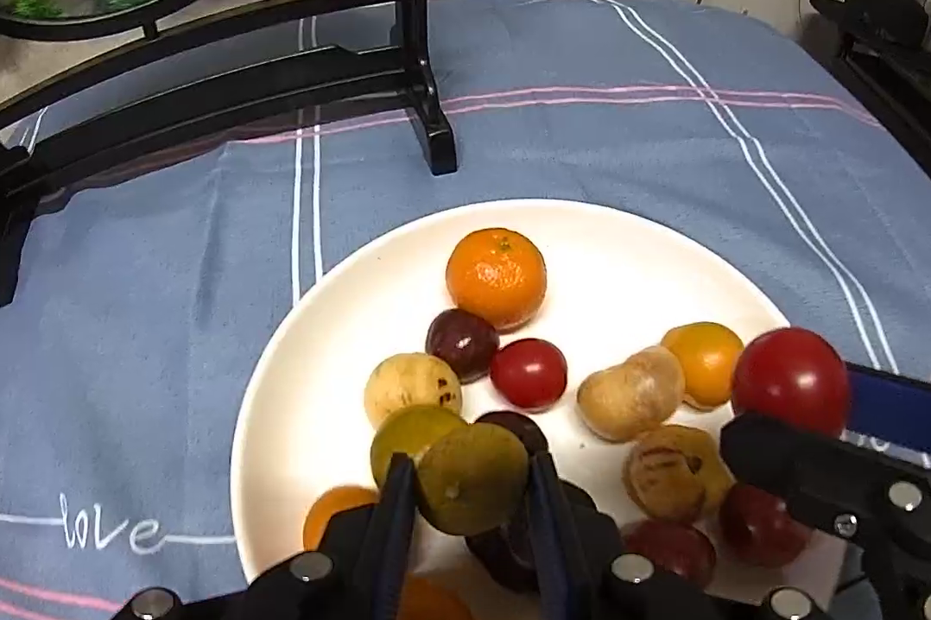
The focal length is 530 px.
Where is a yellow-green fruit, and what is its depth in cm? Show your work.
Pixel: (471, 476)
Edges: (472, 424), (472, 534)
Apparent size = 534 − 424 = 110 px
Actual size ≈ 2.5 cm
Distance from the camera = focal length × actual size ÷ apparent size = 530 × 2.5 ÷ 110 = 12.0 cm
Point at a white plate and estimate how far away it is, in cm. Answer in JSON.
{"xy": [624, 277], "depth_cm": 25.4}
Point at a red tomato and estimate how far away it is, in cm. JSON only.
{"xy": [788, 374], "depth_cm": 10.2}
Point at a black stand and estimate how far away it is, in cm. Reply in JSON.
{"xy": [318, 74], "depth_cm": 31.9}
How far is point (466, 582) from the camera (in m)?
0.186
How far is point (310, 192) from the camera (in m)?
0.318
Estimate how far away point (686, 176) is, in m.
0.312
